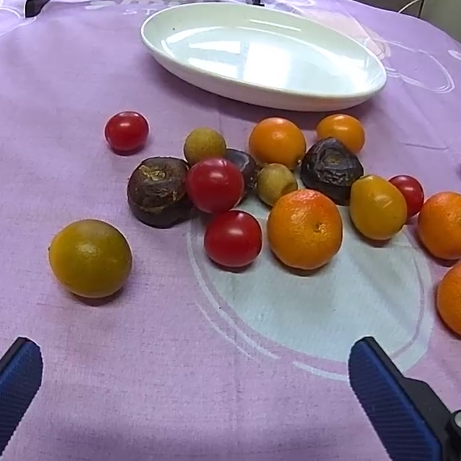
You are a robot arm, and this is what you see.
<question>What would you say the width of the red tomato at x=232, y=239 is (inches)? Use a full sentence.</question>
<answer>Width-wise, the red tomato at x=232, y=239 comes in at 1.2 inches.</answer>
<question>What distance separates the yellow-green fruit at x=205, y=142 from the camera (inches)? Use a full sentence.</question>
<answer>The distance between the lens and the yellow-green fruit at x=205, y=142 is 8.1 inches.</answer>
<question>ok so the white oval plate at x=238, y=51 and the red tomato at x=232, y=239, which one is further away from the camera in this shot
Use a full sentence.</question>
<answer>Of the white oval plate at x=238, y=51 and the red tomato at x=232, y=239, the one sitting further away is the white oval plate.</answer>
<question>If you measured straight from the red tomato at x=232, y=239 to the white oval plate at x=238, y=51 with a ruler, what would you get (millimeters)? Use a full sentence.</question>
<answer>The vector from the red tomato at x=232, y=239 to the white oval plate at x=238, y=51 has a length of 279 millimeters.</answer>
